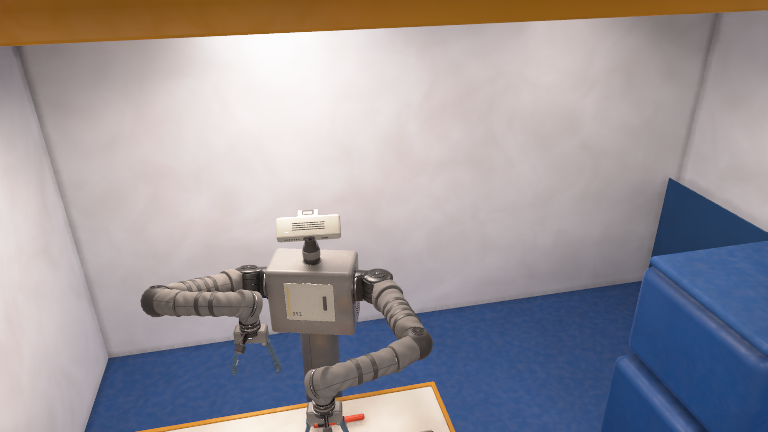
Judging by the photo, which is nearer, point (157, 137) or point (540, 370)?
point (157, 137)

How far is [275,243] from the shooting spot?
345.9 cm

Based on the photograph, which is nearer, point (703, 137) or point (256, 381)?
point (256, 381)

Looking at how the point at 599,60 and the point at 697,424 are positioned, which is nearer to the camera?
the point at 697,424

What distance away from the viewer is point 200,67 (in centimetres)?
292.7

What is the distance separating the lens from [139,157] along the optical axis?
3.058 m

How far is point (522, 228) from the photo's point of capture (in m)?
3.810

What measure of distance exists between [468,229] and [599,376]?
1.188 m

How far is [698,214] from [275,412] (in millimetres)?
3000

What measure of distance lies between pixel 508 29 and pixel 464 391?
82.18 inches

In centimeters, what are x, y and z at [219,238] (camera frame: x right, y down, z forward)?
(-98.4, 13.5, 336.5)

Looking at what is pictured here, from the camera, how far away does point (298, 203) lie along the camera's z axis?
11.080 ft

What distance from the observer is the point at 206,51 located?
2.900 meters

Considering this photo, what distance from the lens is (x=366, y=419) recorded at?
6.435 feet

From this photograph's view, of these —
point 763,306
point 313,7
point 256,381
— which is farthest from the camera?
point 256,381

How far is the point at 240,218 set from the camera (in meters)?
3.339

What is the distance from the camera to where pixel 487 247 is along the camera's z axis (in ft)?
12.519

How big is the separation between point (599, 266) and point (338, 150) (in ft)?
7.048

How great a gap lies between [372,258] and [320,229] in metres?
1.761

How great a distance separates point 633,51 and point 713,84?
587mm

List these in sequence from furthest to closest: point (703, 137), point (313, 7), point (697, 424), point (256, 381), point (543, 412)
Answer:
point (703, 137) > point (256, 381) > point (543, 412) > point (697, 424) > point (313, 7)

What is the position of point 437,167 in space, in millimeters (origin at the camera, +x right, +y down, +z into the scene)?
(330, -300, 3473)

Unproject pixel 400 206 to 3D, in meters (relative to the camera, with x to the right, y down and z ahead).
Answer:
(0.104, -0.060, 3.535)
